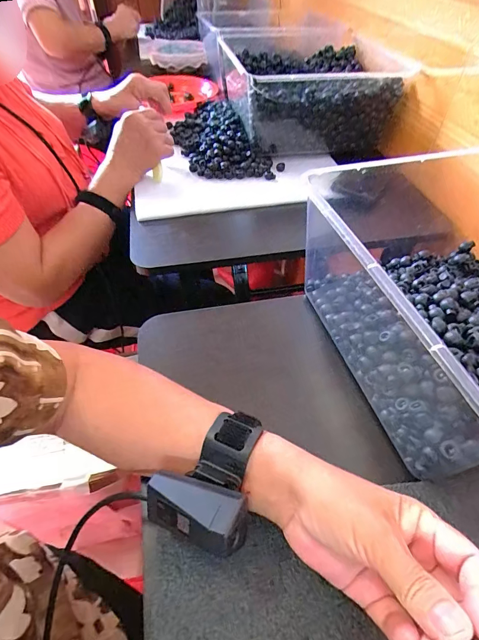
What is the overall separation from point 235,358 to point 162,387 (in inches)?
4.31

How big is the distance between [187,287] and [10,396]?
1.406 feet

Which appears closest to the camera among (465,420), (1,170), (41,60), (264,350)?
(465,420)

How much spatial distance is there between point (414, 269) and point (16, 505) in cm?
69.7

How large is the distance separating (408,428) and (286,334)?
0.155 m

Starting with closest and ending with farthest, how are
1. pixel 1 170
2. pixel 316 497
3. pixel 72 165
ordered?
1. pixel 316 497
2. pixel 1 170
3. pixel 72 165

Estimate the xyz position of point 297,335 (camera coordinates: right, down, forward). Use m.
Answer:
(0.065, 0.018, 0.394)

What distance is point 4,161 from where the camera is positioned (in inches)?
19.49

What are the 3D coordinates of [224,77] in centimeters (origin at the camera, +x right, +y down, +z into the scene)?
(-3.9, -62.6, 90.8)

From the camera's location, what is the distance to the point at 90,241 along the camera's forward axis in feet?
1.865

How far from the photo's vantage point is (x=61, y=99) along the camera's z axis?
0.778m

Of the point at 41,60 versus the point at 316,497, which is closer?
the point at 316,497

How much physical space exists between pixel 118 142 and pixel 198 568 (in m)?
0.590

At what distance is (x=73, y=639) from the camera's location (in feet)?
1.048

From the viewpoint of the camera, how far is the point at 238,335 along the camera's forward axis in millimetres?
397

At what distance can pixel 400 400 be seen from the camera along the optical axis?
0.973 ft

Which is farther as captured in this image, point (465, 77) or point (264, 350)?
point (465, 77)

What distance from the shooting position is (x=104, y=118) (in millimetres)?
774

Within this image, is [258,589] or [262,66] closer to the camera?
[258,589]

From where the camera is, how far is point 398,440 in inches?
12.20

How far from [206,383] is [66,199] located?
0.435 m

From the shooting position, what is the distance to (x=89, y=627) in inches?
13.59

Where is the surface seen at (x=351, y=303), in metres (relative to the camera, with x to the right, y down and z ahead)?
(0.127, -0.019, 0.398)
